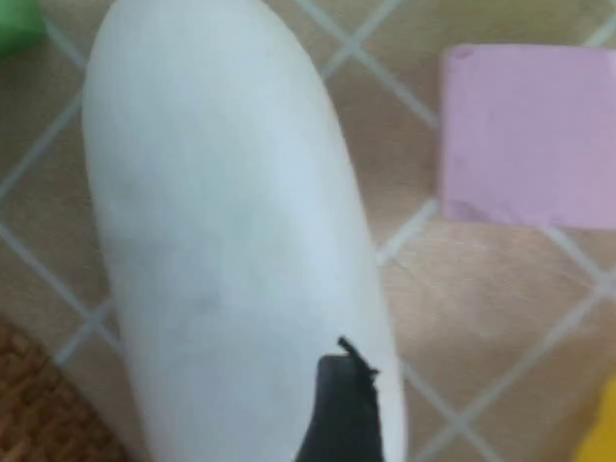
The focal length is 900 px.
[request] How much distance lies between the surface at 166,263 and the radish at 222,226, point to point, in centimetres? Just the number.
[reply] 1.4
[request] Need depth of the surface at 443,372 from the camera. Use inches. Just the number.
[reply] 8.8
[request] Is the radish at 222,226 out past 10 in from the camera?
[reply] Nope.
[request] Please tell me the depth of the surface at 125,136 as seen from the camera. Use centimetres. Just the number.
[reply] 17.5
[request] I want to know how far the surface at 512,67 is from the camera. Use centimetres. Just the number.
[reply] 18.0
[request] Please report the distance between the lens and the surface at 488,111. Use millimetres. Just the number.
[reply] 182
